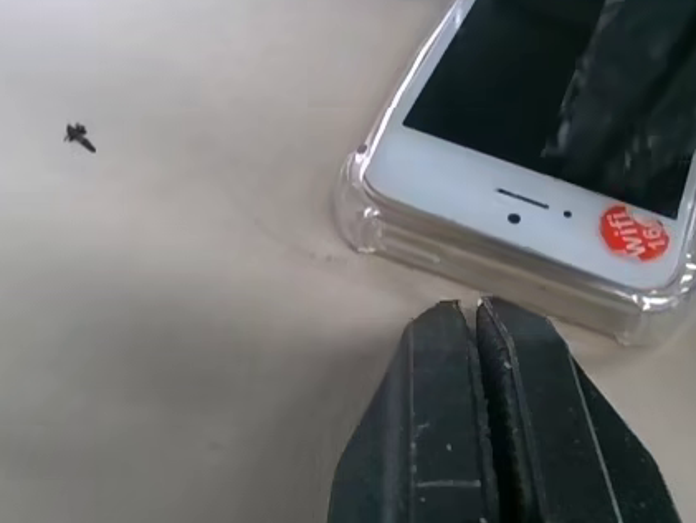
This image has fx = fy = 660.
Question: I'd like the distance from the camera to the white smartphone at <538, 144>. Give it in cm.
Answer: The white smartphone at <538, 144> sits about 11.2 cm away.

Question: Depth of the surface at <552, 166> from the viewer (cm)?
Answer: Around 10.9 cm.

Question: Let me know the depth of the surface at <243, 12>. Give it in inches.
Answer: I'd estimate 5.6 in.

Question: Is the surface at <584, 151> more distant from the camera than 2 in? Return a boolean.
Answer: True

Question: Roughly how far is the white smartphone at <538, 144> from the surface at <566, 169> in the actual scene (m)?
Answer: Roughly 0.008 m.

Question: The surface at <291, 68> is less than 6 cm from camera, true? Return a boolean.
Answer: False

